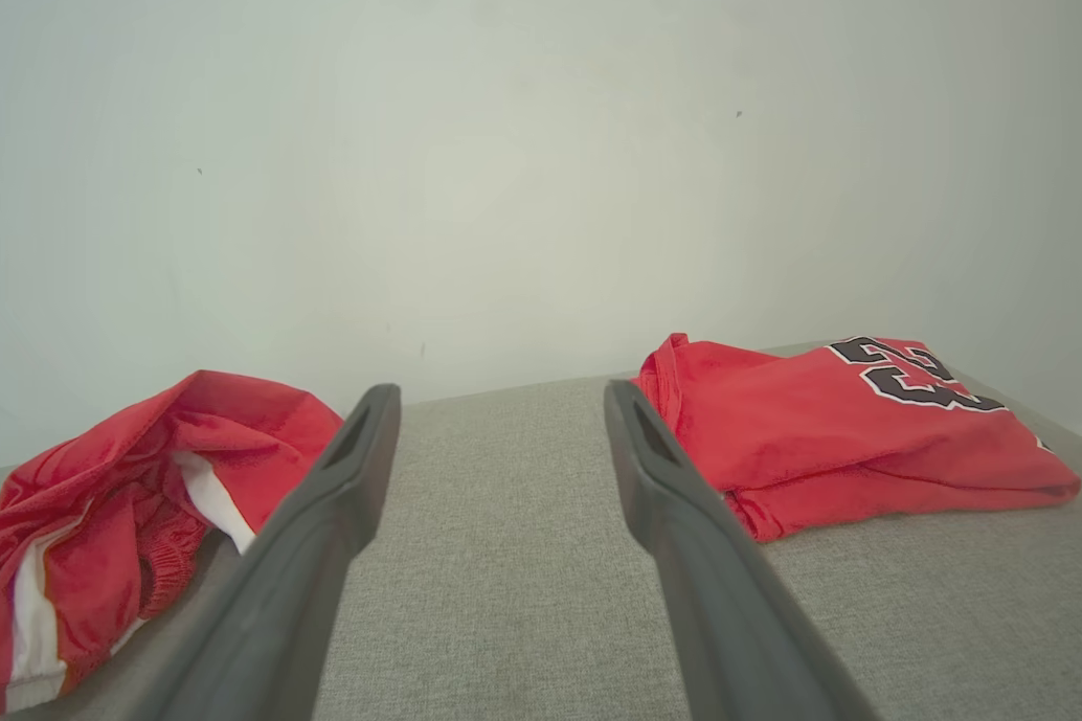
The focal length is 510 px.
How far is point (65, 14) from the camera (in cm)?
48.6
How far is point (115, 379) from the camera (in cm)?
63.4
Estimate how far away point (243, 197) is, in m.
0.552
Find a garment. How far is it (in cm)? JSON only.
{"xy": [75, 562], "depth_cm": 23.7}
